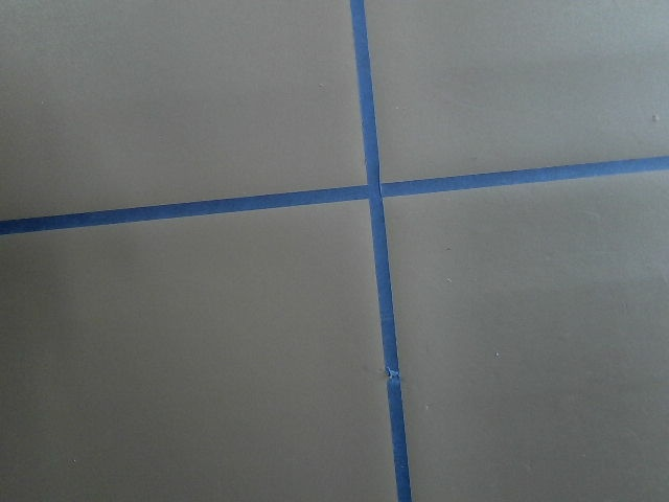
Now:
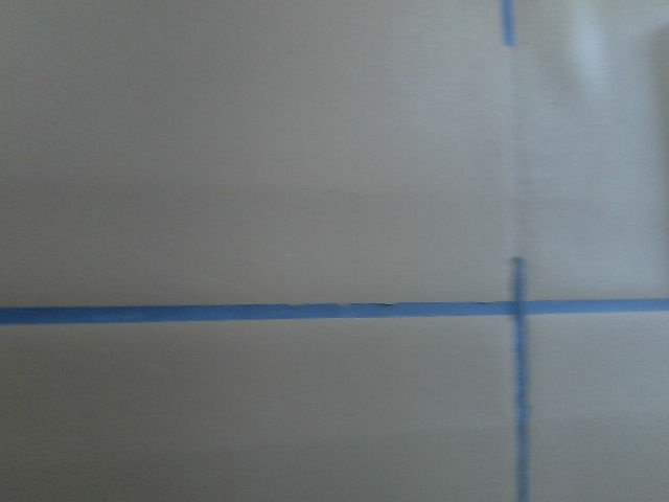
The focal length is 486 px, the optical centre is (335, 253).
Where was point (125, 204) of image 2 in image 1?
[551, 80]
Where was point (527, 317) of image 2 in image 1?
out of view
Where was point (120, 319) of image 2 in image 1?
[559, 177]
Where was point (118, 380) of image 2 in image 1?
[563, 226]
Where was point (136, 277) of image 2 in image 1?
[567, 142]
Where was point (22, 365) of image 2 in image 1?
[493, 218]
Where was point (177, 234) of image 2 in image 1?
[595, 101]
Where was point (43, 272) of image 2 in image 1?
[497, 145]
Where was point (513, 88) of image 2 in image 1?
out of view
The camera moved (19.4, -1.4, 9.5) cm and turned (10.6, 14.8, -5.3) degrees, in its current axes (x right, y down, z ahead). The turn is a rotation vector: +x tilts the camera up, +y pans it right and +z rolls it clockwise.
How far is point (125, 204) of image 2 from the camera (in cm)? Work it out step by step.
Match in image 1: (551, 80)
Lens distortion: small
Corrected for the turn = (551, 80) rotated by (-10.6, -14.8, 5.3) degrees = (417, 198)
Parallax in x = 417 - 125 = 292 px
Pixels from centre = 417 - 335 = 82 px
Depth = (focal length × move right - pixels from centre × move ahead) / parallax = (486 × 19.4 - 82 × 9.5) / 292 = (9428.4 - 779) / 292 = 8649.4 / 292 = 29.6 cm
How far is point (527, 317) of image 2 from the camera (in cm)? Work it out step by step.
Match in image 1: out of view, so can't triangulate
Depth by eye ≈ 35.8 cm
